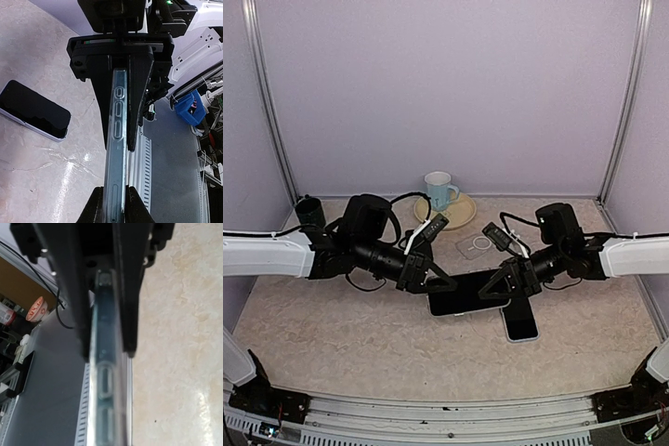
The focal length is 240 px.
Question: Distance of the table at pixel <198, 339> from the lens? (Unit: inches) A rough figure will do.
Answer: Approximately 13 inches.

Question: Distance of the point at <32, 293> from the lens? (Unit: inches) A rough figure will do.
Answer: Approximately 64 inches.

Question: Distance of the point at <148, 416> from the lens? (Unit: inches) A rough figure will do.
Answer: Approximately 13 inches.

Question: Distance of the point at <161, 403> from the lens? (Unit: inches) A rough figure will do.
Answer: Approximately 13 inches.

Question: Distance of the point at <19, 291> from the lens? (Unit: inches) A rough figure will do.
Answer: Approximately 63 inches.

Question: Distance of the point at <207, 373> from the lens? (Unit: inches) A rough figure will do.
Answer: Approximately 11 inches.

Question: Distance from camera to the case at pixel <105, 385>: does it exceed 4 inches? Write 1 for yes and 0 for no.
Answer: 0

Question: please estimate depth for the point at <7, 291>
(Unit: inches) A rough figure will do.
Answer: Approximately 62 inches.

